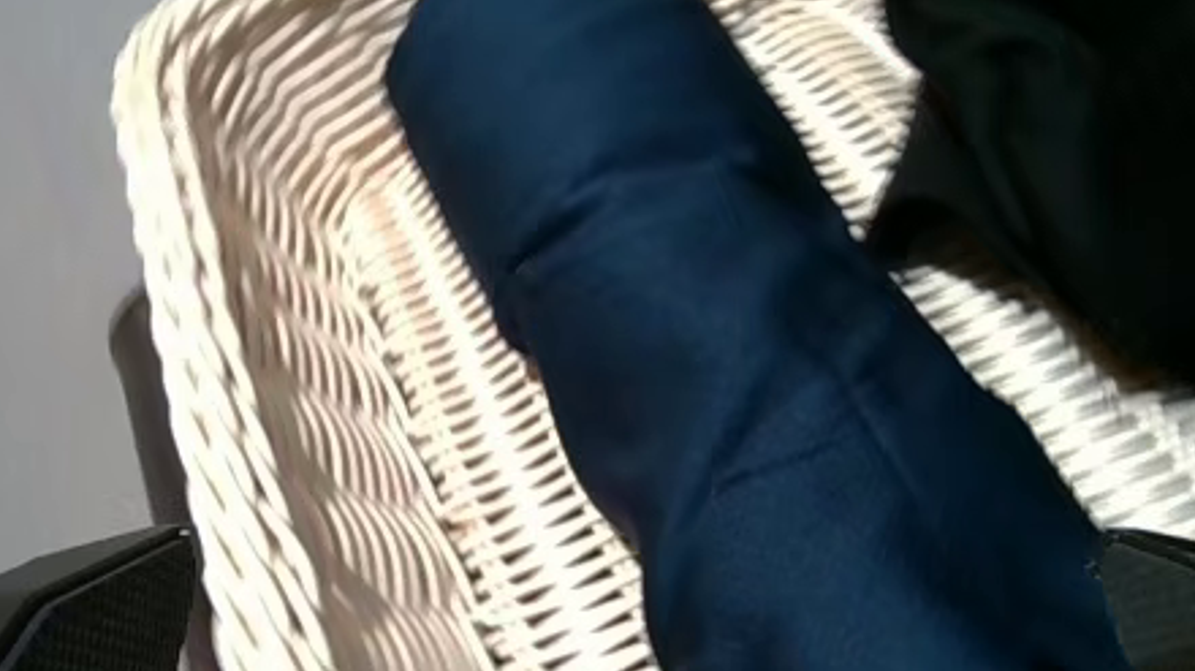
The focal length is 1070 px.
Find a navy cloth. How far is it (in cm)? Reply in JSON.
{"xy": [878, 618], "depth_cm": 14.4}
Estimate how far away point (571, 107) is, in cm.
19.4
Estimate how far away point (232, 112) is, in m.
0.25
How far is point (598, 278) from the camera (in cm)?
18.1
